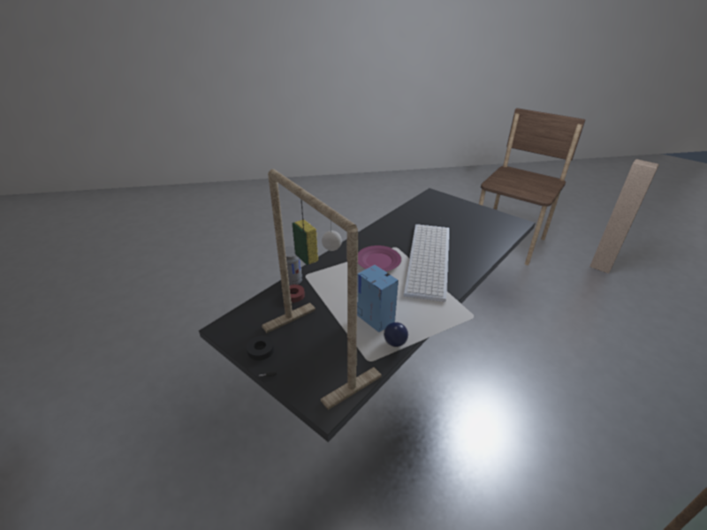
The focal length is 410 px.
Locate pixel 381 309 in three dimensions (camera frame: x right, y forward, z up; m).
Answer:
(0.075, 1.112, -0.120)

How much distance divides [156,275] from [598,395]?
8.301 ft

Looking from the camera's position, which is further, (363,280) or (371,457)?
(371,457)

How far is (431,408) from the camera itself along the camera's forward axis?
1.831 metres

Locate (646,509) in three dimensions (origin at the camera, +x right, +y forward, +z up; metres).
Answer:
(1.060, 1.494, -0.884)

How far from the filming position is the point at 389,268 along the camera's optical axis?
4.564ft

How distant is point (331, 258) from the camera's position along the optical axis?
4.780ft

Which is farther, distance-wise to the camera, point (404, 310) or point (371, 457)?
point (371, 457)

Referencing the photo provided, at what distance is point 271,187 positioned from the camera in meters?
0.951

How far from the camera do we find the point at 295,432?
1.735 metres

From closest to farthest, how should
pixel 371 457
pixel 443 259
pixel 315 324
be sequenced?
pixel 315 324 < pixel 443 259 < pixel 371 457

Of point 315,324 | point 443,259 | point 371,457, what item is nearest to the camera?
point 315,324

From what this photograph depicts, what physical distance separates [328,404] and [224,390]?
3.666ft

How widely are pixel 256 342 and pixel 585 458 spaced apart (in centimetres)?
141.9

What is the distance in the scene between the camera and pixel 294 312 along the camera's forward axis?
121.1cm

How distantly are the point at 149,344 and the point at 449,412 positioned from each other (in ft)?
5.013

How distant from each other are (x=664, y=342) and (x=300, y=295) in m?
2.024

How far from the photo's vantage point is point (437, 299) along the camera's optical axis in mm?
1267

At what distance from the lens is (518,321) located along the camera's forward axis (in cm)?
228.1

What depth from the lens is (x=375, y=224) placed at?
164.8cm

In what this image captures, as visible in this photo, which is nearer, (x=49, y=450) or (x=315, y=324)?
(x=315, y=324)

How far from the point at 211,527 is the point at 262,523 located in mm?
176

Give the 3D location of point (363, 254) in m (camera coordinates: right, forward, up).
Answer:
(0.036, 1.457, 0.036)
